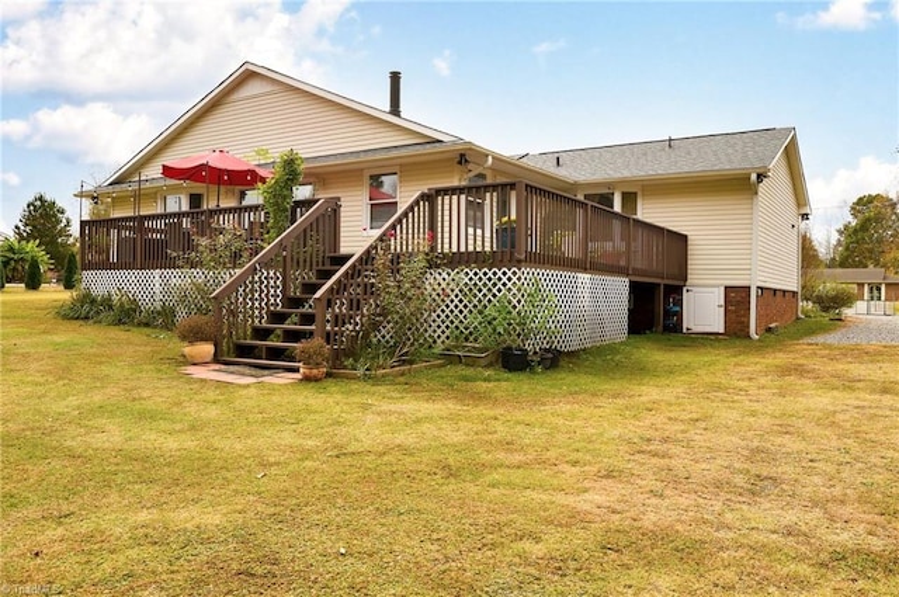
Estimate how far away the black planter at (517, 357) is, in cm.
774.2
